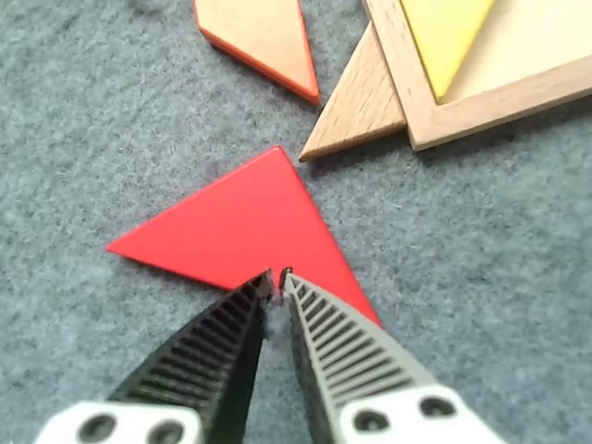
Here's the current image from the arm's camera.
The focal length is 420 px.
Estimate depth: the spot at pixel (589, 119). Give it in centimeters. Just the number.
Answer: 12.5
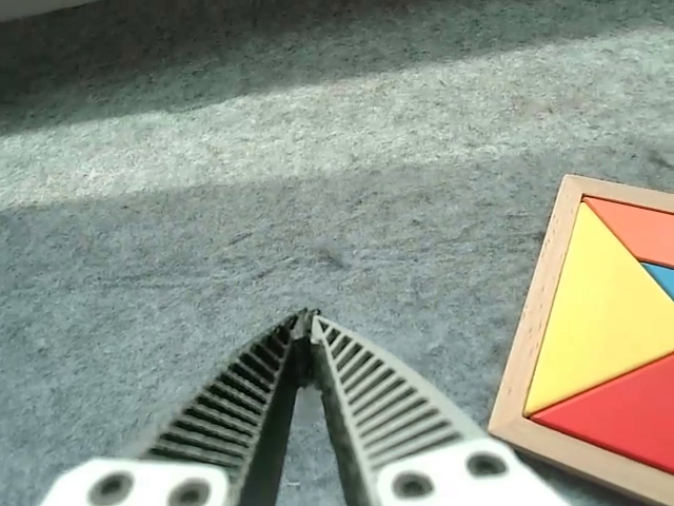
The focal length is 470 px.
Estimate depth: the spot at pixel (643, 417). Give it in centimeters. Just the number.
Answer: 15.3
